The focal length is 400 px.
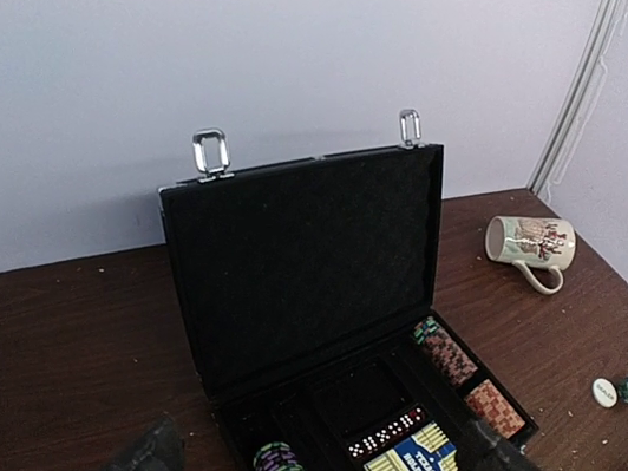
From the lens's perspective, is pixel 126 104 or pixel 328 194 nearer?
pixel 328 194

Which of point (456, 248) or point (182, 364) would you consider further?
point (456, 248)

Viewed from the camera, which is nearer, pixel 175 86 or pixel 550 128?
pixel 175 86

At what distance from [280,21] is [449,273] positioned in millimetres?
433

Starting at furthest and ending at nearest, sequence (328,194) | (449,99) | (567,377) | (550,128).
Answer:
(550,128) → (449,99) → (567,377) → (328,194)

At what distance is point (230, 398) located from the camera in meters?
0.353

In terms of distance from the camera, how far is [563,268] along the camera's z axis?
0.584 m

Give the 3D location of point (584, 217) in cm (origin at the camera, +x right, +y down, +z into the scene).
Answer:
(63.9, -4.3, 79.0)

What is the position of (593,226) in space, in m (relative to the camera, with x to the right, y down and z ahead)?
(0.650, -0.024, 0.771)

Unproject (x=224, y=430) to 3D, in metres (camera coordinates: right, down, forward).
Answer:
(-0.084, 0.182, 0.335)

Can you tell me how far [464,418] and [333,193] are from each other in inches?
10.88

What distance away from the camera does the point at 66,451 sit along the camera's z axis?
305mm

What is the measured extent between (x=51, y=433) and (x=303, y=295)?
30.8 centimetres

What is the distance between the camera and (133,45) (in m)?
0.379

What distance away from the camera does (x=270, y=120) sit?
51.7cm

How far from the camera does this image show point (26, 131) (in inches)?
14.81

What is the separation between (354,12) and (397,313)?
385mm

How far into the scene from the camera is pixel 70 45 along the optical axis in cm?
34.4

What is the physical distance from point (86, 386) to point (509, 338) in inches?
21.36

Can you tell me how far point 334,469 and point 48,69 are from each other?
510 millimetres

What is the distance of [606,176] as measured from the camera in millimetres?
716

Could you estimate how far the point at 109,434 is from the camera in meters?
0.331

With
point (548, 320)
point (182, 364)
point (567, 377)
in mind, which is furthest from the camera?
point (548, 320)
